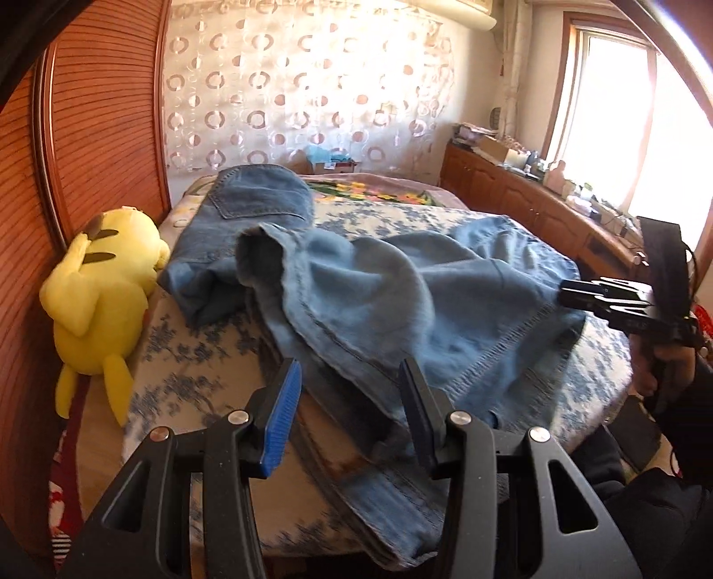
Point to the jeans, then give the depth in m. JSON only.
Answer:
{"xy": [401, 294], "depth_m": 0.190}

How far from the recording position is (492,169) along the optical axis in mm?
1636

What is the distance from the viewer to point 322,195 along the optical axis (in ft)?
4.035

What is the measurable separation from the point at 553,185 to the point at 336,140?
165.7 centimetres

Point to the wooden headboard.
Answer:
(107, 116)

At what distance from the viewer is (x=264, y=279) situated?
0.189 meters

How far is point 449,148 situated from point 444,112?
33.7 centimetres

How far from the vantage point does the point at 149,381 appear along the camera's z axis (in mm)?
176

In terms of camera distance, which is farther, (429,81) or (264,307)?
(429,81)

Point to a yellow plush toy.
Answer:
(103, 285)

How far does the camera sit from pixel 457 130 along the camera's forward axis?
1.959 metres

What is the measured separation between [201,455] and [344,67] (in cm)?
226.9

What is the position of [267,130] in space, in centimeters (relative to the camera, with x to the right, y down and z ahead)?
(-61.8, -125.5, 170.7)

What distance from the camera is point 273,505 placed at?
132 mm

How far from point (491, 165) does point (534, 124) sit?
2.015 feet

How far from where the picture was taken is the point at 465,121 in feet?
6.261

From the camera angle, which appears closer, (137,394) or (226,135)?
(137,394)

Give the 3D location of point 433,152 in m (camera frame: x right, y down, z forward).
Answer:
(0.728, -1.273, 2.080)

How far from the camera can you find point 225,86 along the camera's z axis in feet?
4.521

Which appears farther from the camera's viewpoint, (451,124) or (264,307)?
(451,124)
